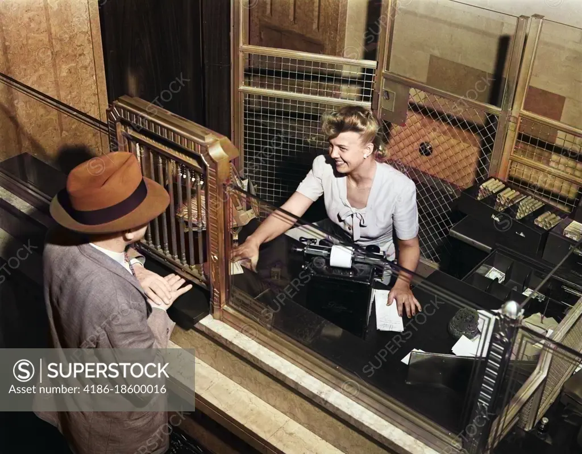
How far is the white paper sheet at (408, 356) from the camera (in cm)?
263.1
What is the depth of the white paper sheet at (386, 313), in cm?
274.8
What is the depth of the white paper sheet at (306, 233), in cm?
252.7
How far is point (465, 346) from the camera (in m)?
2.639
